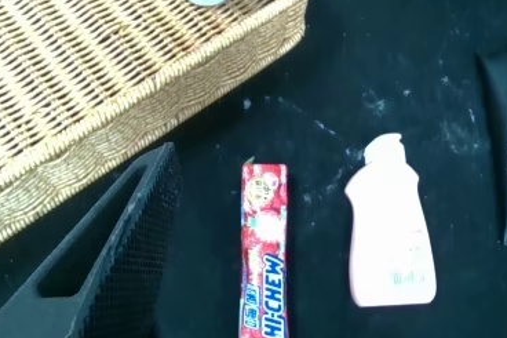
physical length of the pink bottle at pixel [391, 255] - 11.2 cm
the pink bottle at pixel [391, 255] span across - 4.6 cm
